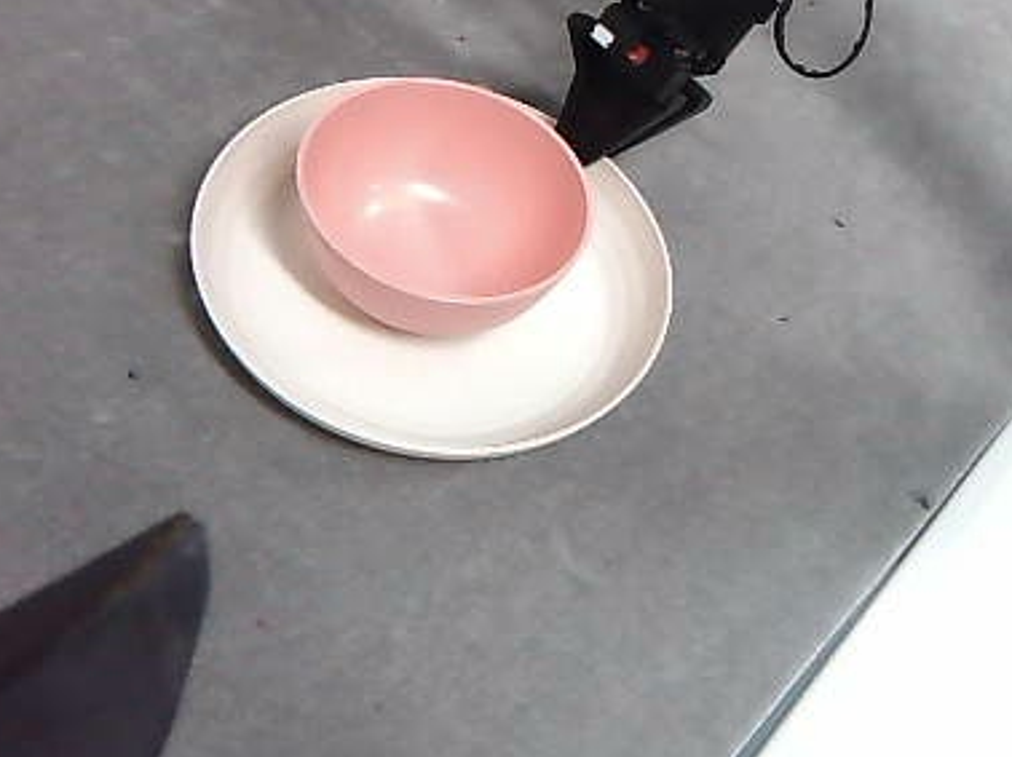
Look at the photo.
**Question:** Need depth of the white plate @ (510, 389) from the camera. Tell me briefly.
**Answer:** 50.6 cm, roughly.

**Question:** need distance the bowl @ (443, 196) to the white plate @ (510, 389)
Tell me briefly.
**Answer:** Approximately 9.9 cm.

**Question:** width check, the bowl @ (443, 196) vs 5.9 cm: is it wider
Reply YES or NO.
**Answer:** YES.

